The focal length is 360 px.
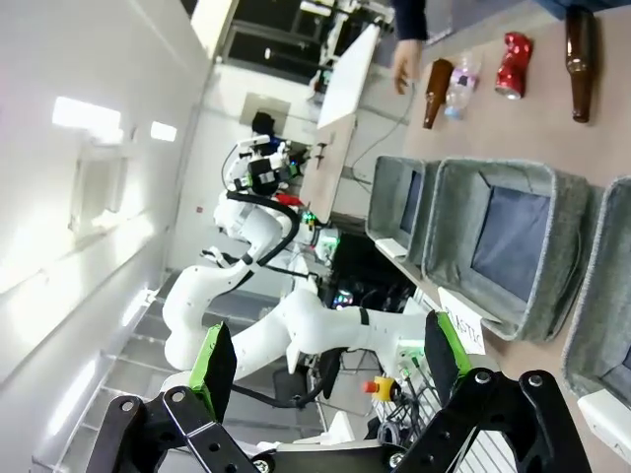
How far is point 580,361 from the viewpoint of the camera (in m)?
0.29

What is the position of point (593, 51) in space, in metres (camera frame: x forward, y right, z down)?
(0.338, 0.378, -0.266)

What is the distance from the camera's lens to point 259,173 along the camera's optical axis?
839 mm

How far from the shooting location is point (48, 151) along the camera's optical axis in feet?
6.77

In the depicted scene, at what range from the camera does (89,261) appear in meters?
2.98

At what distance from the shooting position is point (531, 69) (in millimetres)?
486

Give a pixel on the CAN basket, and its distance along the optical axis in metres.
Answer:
(592,297), 0.276 metres

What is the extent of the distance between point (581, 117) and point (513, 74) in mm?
172

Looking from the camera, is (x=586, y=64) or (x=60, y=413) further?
(x=60, y=413)

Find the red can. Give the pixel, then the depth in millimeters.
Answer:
[513,64], 485 millimeters

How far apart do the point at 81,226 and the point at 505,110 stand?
3.34 meters

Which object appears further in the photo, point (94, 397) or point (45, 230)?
point (94, 397)

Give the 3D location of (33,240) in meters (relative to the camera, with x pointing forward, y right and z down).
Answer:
(2.058, -2.141, -0.019)

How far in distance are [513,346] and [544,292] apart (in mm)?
140

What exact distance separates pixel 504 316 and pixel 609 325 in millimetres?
172

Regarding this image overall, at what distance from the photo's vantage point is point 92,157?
8.917ft

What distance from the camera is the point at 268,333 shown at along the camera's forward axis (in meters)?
0.88

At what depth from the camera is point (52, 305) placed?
2.39 m
